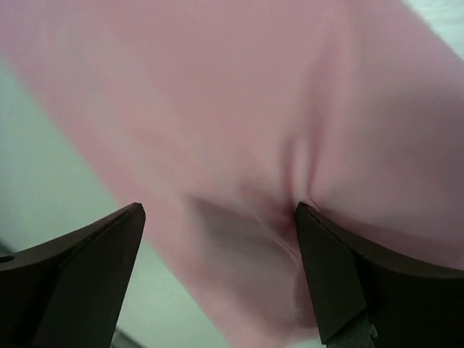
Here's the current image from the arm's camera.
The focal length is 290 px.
What forward distance along the tool axis separates the fingertips from the cloth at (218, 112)?
[1] 1.0 cm
[2] 4.7 cm
[3] 2.2 cm

2

Is the pointing axis of your fingers within 1 cm of the cloth?
[1] No
[2] Yes

1

